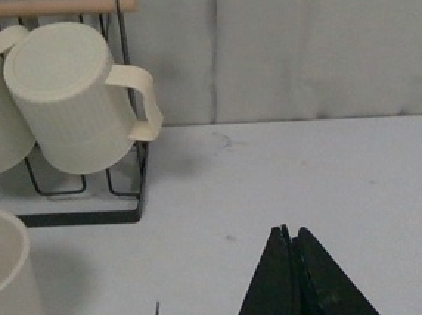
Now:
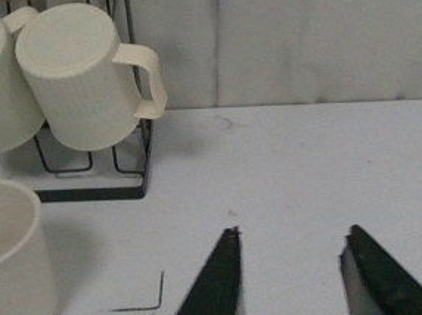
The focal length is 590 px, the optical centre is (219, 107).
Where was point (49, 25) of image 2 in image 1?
[39, 46]
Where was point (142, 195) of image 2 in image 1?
[137, 218]
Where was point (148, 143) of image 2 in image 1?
[143, 163]
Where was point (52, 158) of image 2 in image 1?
[44, 180]
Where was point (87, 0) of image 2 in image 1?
[80, 18]
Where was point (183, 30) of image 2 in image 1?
[180, 45]
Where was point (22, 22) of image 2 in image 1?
[12, 42]
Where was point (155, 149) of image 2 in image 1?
[151, 169]
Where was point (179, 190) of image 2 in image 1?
[176, 213]
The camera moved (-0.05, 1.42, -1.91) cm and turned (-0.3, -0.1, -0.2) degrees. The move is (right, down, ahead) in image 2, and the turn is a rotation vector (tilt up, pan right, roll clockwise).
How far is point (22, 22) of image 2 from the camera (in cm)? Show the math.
Same point in image 1: (12, 42)
Lens distortion: small
Without the rotation = (12, 42) rotated by (0.3, 0.1, 0.2) degrees = (13, 38)
Disparity in y = 38 - 22 = 16 px
Pixels from centre = 38 - 107 = -69 px
Depth = (focal length * move down - pixels from centre * move ahead) / disparity = (590 * 1.42 - (-69) * (-1.91)) / 16 = (837.8 - 131.79) / 16 = 706.01 / 16 = 44.1 cm
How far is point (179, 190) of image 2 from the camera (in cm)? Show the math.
Same point in image 1: (176, 213)
Lens distortion: small
Without the rotation = (176, 213) rotated by (0.3, 0.1, 0.2) degrees = (177, 210)
Disparity in y = 210 - 190 = 20 px
Pixels from centre = 210 - 107 = 103 px
Depth = (focal length * move down - pixels from centre * move ahead) / disparity = (590 * 1.42 - 103 * (-1.91)) / 20 = (837.8 - (-196.73)) / 20 = 1034.53 / 20 = 51.7 cm
